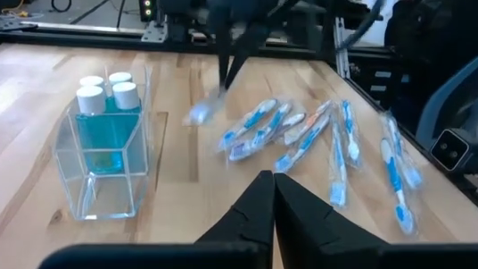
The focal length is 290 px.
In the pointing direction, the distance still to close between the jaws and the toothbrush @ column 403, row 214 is 13.4 cm.
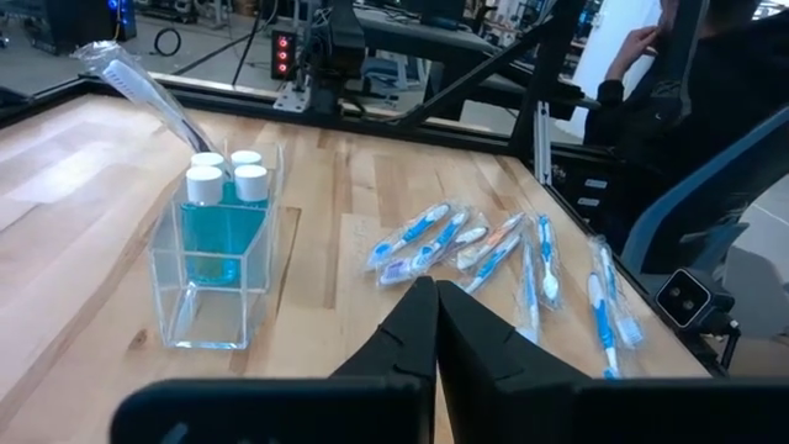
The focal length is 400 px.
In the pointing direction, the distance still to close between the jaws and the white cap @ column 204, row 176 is 13.9 cm.
